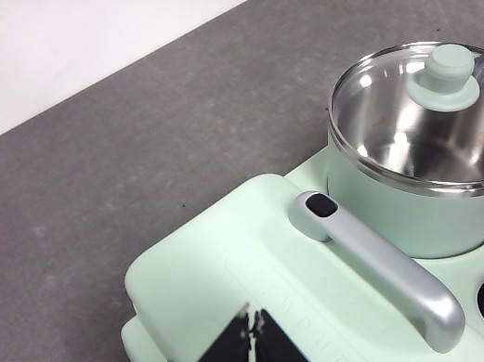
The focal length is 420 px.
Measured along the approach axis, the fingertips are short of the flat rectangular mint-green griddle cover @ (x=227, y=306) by 15.9 cm.
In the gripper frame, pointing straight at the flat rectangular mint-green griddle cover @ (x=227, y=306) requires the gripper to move down.
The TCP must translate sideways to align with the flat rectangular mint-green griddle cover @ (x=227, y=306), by 1.9 cm to the left.
